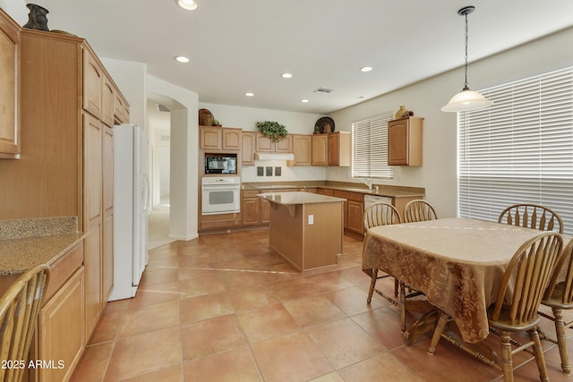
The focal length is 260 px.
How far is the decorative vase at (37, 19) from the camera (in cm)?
174.8
